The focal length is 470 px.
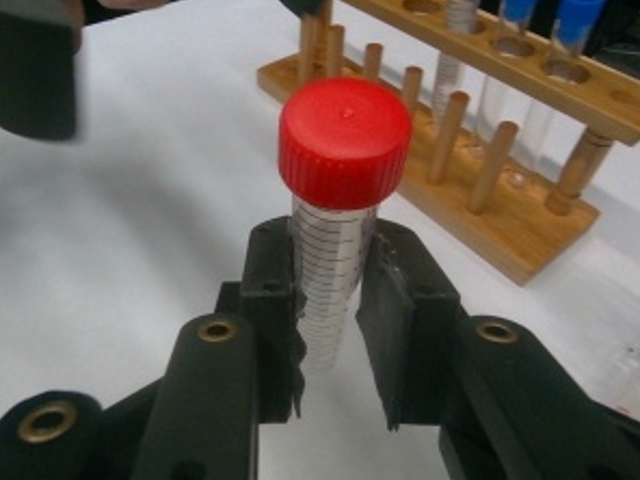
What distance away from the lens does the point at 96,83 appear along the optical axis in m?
0.358

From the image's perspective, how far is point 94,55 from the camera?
0.385 metres

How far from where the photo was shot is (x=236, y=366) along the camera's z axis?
0.202ft

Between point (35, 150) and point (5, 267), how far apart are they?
0.330 feet

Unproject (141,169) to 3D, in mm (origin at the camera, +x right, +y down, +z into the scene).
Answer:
(-117, -46, 297)

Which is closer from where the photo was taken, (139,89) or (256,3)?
(139,89)

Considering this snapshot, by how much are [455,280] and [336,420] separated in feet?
0.329

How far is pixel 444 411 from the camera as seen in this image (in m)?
0.082

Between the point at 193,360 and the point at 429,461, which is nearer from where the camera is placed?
the point at 193,360

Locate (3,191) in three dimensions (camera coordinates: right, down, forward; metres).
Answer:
(-0.199, -0.031, 0.277)

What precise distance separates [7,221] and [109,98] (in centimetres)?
13.1

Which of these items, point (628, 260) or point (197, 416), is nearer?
point (197, 416)

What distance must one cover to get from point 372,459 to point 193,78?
306mm

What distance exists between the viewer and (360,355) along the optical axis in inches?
8.79

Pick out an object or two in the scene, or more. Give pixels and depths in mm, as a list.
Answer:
- red-capped tube [338,221]: 74 mm

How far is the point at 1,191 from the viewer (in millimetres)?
277

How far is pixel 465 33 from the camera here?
0.256m

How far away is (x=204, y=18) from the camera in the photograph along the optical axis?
0.436m
